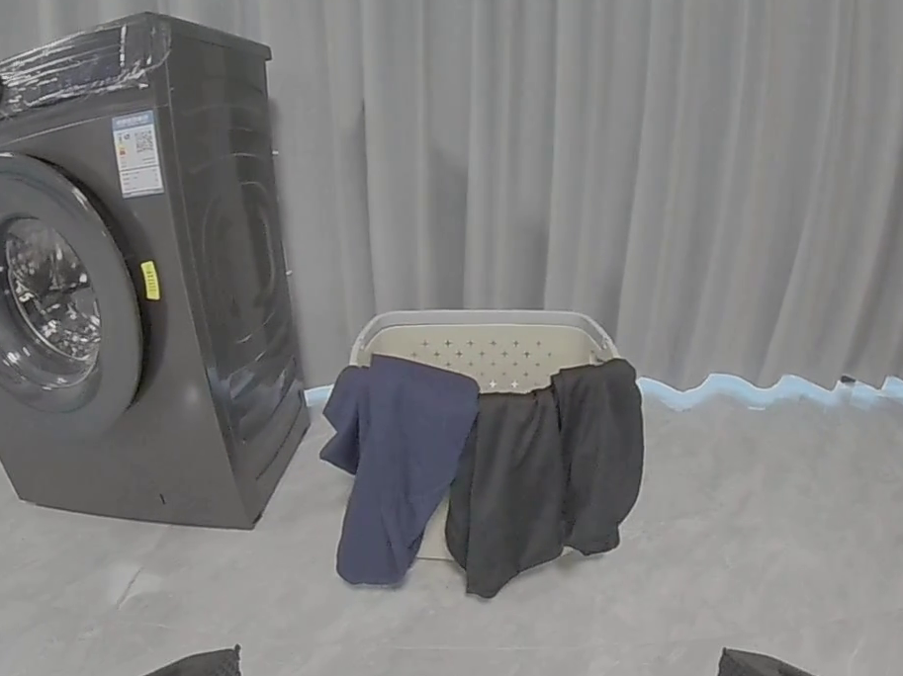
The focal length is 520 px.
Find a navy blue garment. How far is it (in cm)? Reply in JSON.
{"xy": [402, 416], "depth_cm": 66.1}
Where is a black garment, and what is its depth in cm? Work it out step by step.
Pixel: (599, 400)
Endpoints: (564, 459), (643, 453)
Span in pixels = √((643 − 564)² + (459 − 453)²) = 79 px
True span ≈ 10.7 cm
Depth = focal length × true span ÷ span in pixels = 520 × 10.7 ÷ 79 = 70.4 cm
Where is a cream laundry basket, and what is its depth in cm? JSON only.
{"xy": [500, 348], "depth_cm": 91.5}
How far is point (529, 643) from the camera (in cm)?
70.1
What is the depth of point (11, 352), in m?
0.74
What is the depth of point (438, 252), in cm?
123.8
